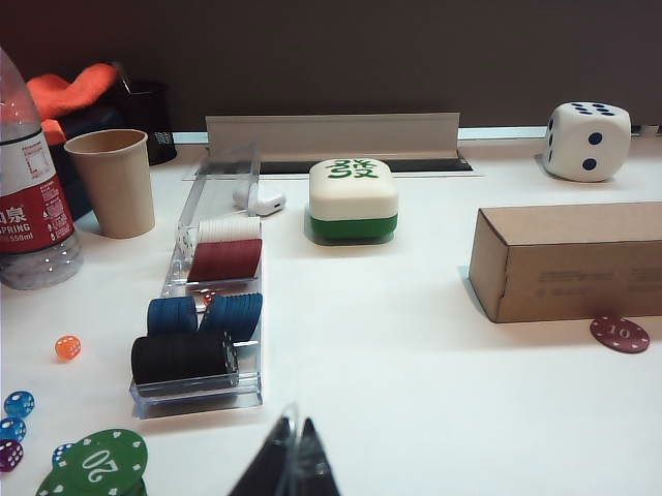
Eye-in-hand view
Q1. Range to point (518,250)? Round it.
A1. Depth: 33 centimetres.

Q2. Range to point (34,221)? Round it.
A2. Depth: 37 centimetres.

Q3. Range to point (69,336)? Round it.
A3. Depth: 33 centimetres.

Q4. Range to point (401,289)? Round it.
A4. Depth: 39 centimetres.

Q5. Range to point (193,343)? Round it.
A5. Depth: 28 centimetres.

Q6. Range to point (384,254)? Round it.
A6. Depth: 44 centimetres.

